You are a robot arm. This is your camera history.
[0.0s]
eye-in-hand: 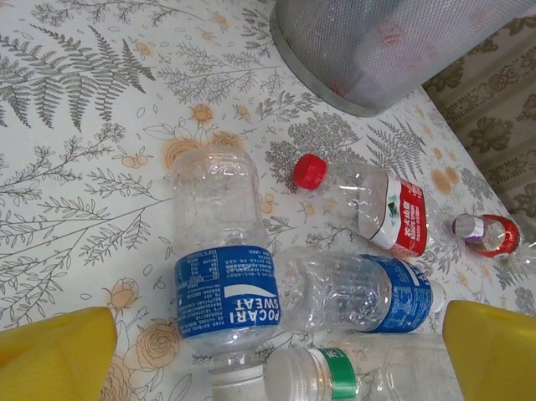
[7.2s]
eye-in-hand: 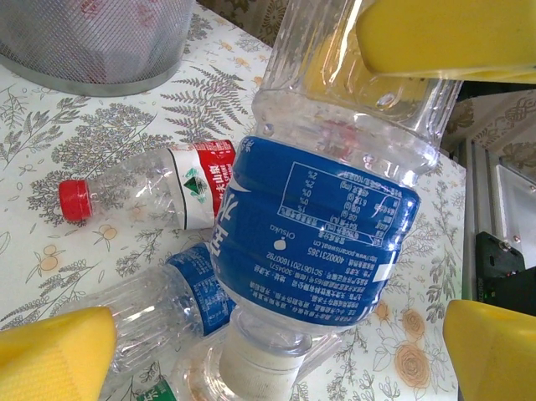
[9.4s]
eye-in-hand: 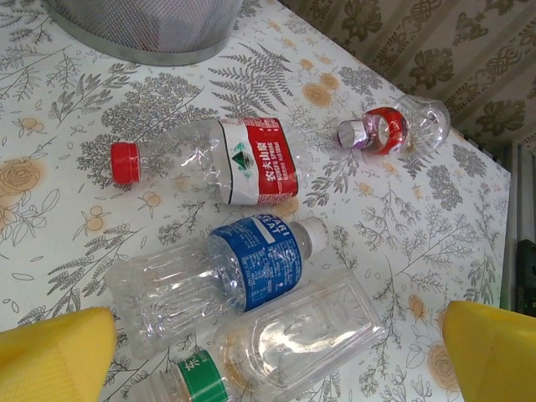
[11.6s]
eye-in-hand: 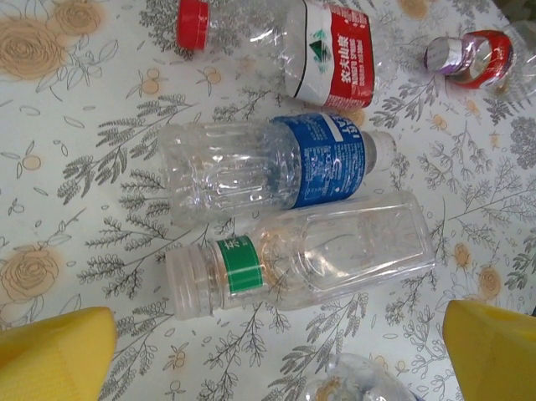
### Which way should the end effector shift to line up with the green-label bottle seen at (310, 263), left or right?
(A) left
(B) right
B

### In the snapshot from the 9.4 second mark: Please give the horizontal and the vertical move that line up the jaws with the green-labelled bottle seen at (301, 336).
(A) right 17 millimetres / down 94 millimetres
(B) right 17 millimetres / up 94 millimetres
A

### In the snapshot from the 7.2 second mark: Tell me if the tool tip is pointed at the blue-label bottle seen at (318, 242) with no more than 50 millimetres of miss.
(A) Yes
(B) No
A

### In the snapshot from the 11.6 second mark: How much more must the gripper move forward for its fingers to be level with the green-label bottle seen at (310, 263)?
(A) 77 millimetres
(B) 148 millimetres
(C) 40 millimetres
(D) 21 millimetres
A

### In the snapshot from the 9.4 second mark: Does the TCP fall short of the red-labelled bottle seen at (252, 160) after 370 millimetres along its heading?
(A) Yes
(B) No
B

